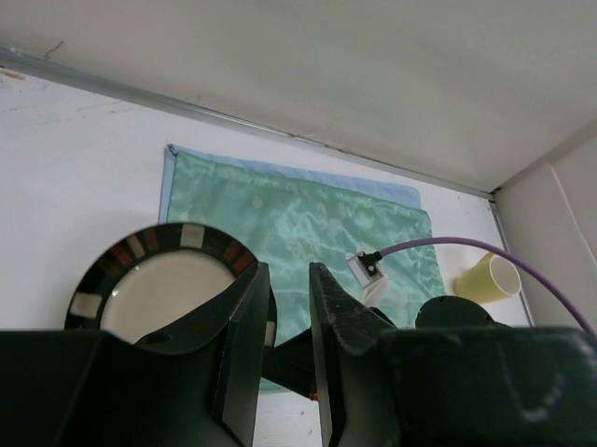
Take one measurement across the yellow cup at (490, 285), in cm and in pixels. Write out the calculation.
Physical size ~ 7.5 cm
Endpoints: (474, 266), (501, 298)
Size in pixels = sqrt((501 - 474)**2 + (298 - 266)**2) = 42 px
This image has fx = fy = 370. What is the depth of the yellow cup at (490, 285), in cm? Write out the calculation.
Depth = focal length * physical size / size in pixels = 370 * 7.5 / 42 = 66.1 cm
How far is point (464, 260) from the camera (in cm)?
80.7
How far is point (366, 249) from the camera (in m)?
0.689
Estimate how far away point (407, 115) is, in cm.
73.8
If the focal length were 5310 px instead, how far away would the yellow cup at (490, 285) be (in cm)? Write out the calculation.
Depth = focal length * physical size / size in pixels = 5310 * 7.5 / 42 = 948.2 cm
